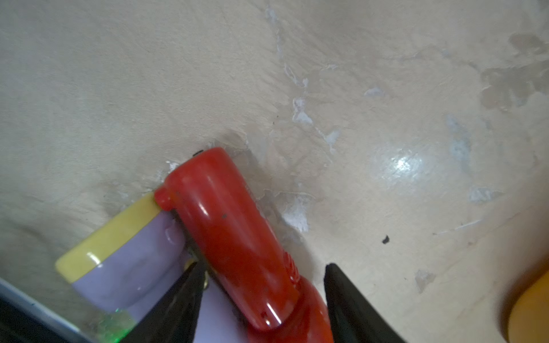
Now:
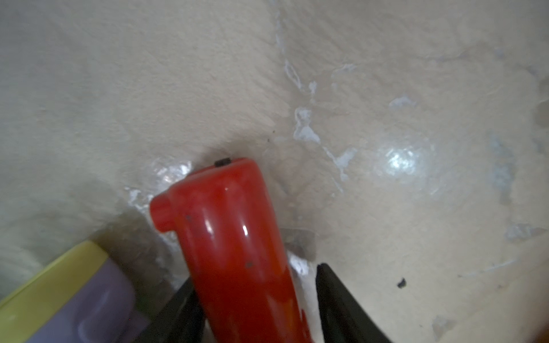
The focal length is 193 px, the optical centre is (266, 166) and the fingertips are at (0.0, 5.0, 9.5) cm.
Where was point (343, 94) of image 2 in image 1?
[328, 87]
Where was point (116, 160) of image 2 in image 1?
[161, 140]
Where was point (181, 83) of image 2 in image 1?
[209, 82]
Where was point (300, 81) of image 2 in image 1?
[296, 78]
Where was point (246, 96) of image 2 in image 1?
[256, 90]
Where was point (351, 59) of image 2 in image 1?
[333, 61]
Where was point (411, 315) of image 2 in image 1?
[396, 268]
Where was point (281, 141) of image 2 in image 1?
[283, 124]
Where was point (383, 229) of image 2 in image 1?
[366, 193]
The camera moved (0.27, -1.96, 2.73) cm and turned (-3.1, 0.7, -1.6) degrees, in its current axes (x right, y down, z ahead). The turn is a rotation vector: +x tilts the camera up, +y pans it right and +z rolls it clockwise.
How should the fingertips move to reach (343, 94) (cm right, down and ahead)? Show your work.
In image 1: (328, 87)
Lens distortion: small, but non-square pixels can throw off triangulation
Estimated depth ~ 8.8 cm
Right of the camera ~ 3.5 cm
Down from the camera ~ -3.1 cm
From the fingertips = (right, down, depth) - fingertips = (3.5, -3.1, 8.8) - (0.0, 5.0, 9.5) = (3.5, -8.1, -0.7) cm
If I closed now, would that point be between the fingertips? no
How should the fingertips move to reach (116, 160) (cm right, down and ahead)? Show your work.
In image 1: (161, 140)
Lens distortion: small
Without the rotation = (161, 140) rotated by (3.1, -0.7, 1.6) degrees = (158, 126)
Disparity in x = 158 - 116 = 42 px
Pixels from centre = 158 - 266 = -108 px
Depth = (focal length * move right - pixels from centre * move ahead) / disparity = (193 * 0.27 - (-108) * 2.73) / 42 = (52.11 - (-294.84)) / 42 = 346.95 / 42 = 8.3 cm
Right of the camera = (x - centre x) * depth / focal length = (116 - 266) * 8.3 / 193 = -6.5 cm
Down from the camera = (y - centre y) * depth / focal length = (160 - 166) * 8.3 / 193 = -0.3 cm
From the fingertips = (right, down, depth) - fingertips = (-6.5, -0.3, 8.3) - (0.0, 5.0, 9.5) = (-6.5, -5.3, -1.2) cm
If I closed now, would that point be between the fingertips? no
